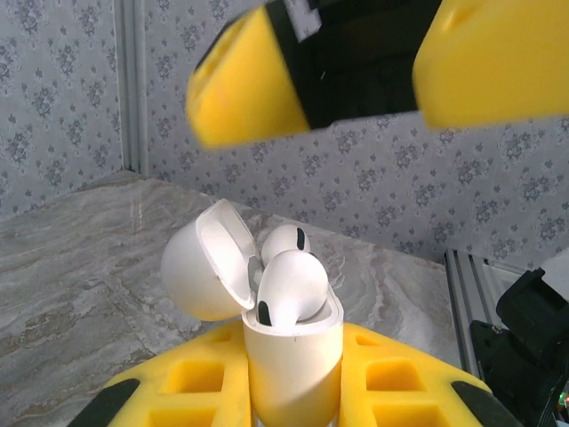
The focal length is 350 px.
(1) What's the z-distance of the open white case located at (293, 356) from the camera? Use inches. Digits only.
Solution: 2.6
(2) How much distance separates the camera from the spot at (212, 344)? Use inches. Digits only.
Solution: 3.1
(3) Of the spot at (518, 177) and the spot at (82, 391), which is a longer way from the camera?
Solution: spot at (518, 177)
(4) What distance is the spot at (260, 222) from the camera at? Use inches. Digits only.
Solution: 27.0
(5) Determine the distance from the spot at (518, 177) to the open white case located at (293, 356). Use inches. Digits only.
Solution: 28.3
